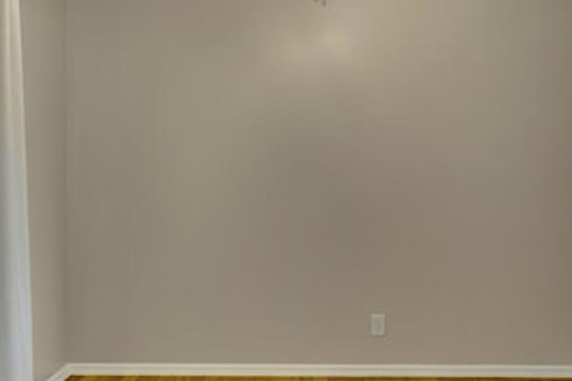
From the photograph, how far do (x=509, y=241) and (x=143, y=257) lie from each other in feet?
7.05

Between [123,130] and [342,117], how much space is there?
4.25ft

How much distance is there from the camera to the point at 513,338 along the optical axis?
3498mm

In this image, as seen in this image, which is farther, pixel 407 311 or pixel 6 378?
pixel 407 311

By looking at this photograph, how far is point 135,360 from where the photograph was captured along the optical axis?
143 inches

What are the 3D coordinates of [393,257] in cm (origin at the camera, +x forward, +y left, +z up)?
(350, -63, -39)

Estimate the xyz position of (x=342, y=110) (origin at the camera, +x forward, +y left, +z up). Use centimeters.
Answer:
(346, -33, 47)

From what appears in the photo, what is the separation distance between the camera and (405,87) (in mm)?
3426

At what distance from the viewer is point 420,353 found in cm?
353

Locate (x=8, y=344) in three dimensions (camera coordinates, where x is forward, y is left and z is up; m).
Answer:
(2.59, 1.16, -0.64)

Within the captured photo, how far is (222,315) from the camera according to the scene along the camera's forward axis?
3.58 meters

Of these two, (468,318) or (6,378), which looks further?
(468,318)

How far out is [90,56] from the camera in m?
3.54

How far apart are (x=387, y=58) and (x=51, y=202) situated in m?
2.08

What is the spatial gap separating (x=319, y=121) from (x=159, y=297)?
55.1 inches

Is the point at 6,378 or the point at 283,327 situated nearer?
the point at 6,378

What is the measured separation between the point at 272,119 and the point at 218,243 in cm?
79

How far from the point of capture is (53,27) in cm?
338

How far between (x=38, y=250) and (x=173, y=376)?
3.49 feet

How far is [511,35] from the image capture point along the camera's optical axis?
3.38m

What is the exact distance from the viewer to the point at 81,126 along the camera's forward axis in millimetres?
3561
